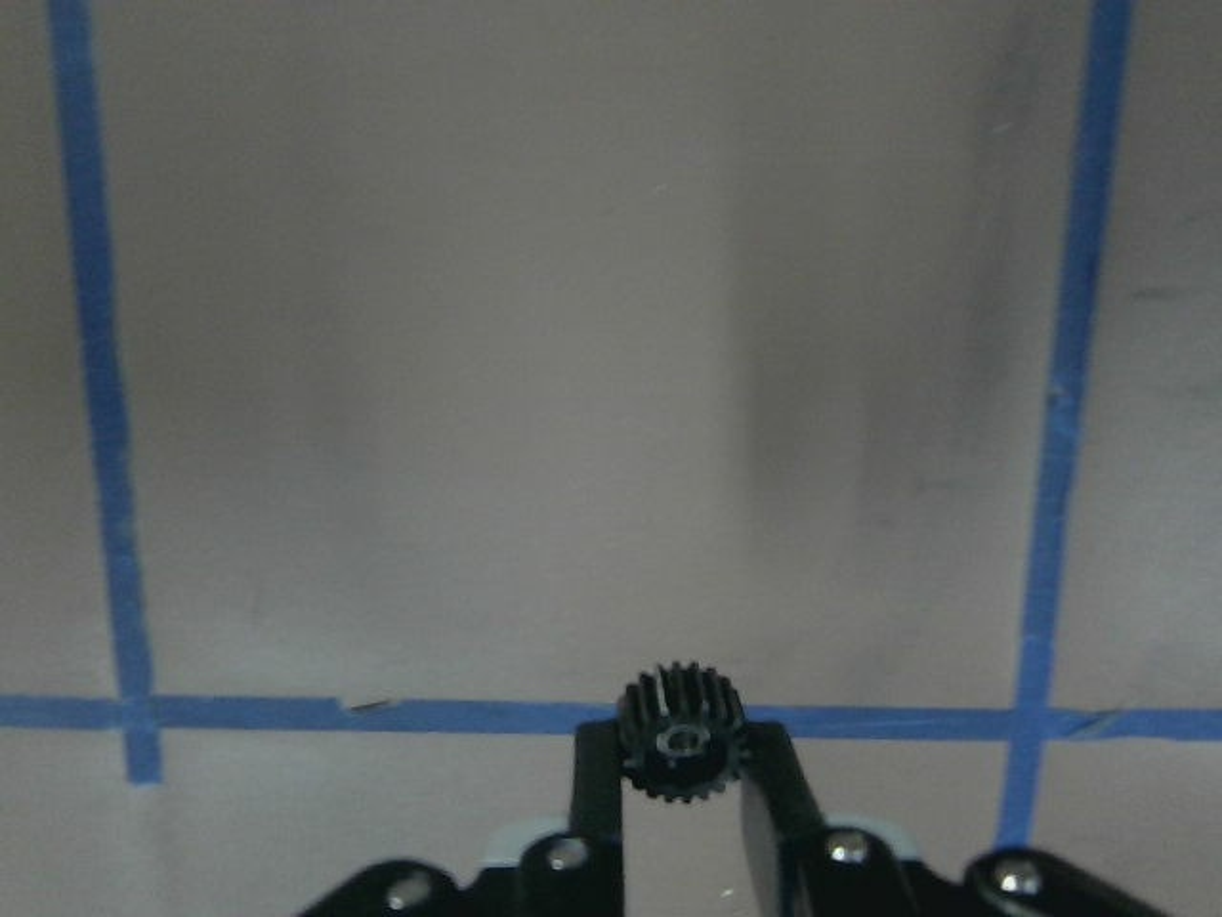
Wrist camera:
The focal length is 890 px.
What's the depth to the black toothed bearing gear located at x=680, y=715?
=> I'd say 14.0 cm.
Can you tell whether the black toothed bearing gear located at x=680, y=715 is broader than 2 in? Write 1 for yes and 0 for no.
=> 0
